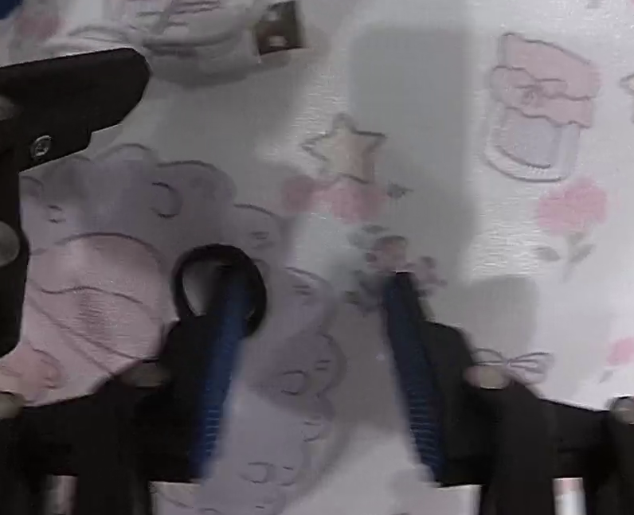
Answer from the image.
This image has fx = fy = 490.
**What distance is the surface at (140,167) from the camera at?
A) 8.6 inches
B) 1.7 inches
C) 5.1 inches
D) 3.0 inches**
C

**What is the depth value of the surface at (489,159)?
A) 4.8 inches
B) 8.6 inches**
A

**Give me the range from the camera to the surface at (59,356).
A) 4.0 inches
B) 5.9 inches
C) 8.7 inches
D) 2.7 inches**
B

